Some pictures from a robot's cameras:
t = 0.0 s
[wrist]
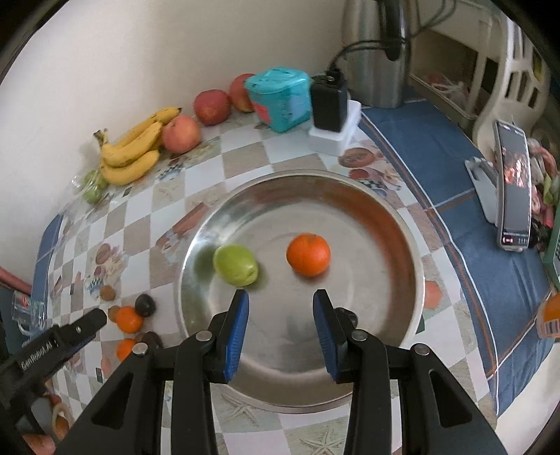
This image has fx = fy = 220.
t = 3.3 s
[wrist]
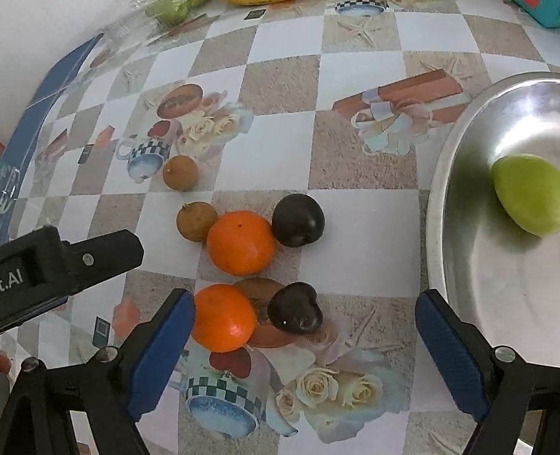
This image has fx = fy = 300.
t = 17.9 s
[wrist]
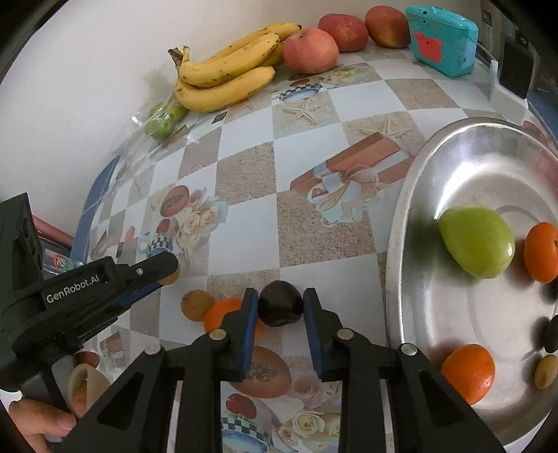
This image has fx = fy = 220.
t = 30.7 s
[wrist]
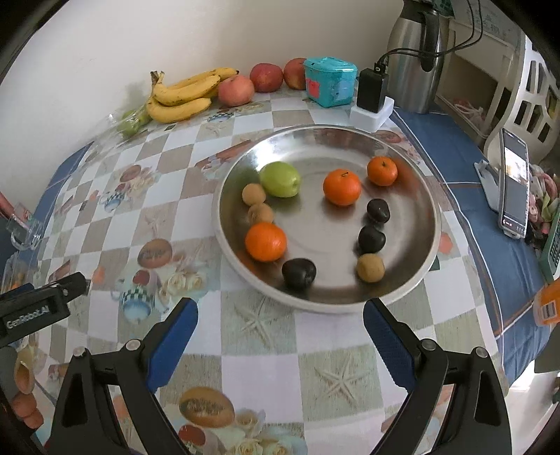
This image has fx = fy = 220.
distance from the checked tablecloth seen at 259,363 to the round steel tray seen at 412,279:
14 centimetres.
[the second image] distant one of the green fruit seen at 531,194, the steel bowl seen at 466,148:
The steel bowl.
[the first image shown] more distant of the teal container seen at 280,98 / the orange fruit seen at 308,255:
The teal container.
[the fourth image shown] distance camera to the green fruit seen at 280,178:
21 centimetres.
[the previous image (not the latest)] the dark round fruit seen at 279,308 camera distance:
12 centimetres.
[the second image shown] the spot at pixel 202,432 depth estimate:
15 centimetres.
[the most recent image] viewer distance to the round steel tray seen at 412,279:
15 centimetres.
